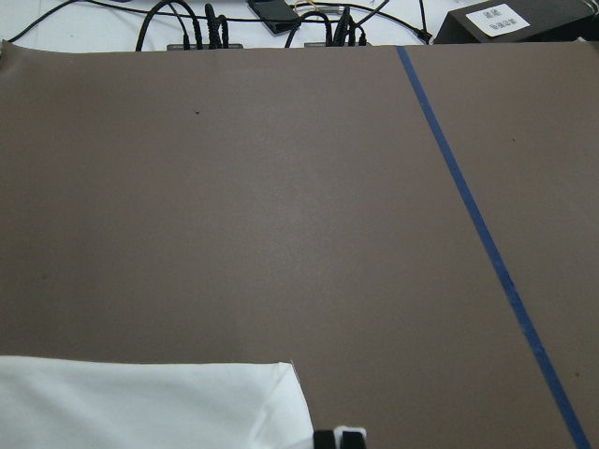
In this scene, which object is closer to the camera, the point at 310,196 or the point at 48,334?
the point at 48,334

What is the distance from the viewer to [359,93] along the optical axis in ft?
1.357

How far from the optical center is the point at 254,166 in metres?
0.352

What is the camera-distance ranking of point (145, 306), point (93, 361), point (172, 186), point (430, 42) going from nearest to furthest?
point (93, 361)
point (145, 306)
point (172, 186)
point (430, 42)

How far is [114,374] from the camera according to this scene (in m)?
0.257

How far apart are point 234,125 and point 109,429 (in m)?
0.242

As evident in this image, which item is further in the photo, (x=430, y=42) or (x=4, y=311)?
(x=430, y=42)

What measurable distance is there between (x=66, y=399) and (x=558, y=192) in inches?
16.13

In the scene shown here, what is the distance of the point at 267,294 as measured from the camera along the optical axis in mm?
298

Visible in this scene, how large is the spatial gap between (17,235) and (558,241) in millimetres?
411

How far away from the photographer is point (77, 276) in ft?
0.936

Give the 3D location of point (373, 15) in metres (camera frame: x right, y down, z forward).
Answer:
(0.110, -0.313, 0.651)

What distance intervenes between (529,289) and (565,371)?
62mm

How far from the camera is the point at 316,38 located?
1.952 feet

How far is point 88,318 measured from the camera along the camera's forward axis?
10.75 inches

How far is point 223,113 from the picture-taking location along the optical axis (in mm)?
375

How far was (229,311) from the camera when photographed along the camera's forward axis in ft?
0.946

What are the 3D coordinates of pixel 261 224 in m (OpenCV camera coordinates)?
(-0.029, 0.001, 0.326)

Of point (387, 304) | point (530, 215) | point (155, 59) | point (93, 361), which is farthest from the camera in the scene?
point (155, 59)

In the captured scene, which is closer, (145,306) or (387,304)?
(145,306)

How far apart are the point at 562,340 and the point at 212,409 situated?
250 millimetres

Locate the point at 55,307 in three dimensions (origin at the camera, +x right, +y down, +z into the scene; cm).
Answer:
(-15.5, 5.3, 27.3)

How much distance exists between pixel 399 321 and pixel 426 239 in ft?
0.241
